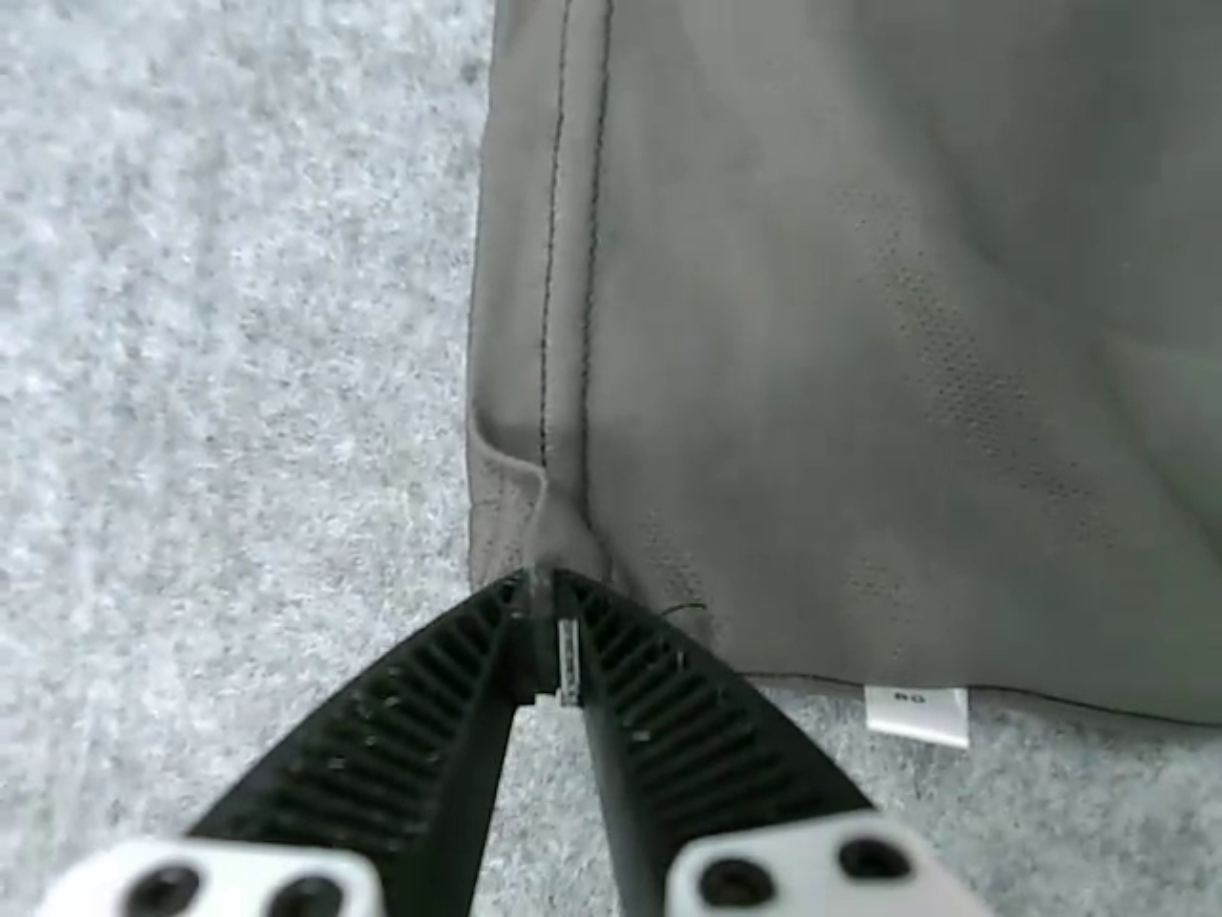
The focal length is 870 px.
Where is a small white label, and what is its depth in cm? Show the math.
Pixel: (919, 711)
Edges: (865, 716), (966, 718)
Size in pixels = √((966 - 865)² + (718 - 716)²) = 101 px
Physical size ≈ 1.7 cm
Distance = focal length · physical size / size in pixels = 870 · 1.7 / 101 = 14.6 cm
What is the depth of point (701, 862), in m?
0.07
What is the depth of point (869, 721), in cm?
14.5
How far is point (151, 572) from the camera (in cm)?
14.7
